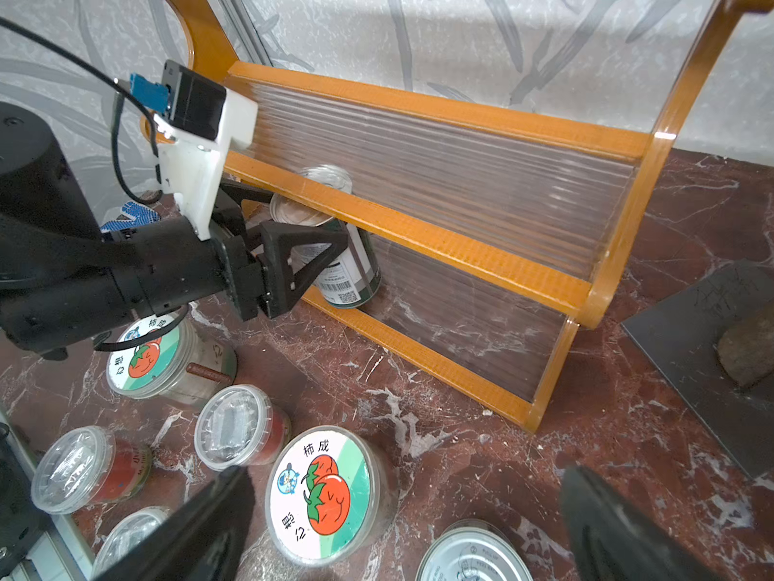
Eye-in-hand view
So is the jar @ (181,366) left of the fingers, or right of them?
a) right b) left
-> b
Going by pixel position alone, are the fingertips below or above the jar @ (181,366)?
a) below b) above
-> a
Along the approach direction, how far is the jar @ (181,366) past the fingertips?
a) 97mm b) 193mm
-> b
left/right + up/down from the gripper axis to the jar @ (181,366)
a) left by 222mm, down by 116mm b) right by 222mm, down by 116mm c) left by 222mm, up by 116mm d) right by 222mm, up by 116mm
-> a
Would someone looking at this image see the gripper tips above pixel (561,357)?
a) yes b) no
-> b
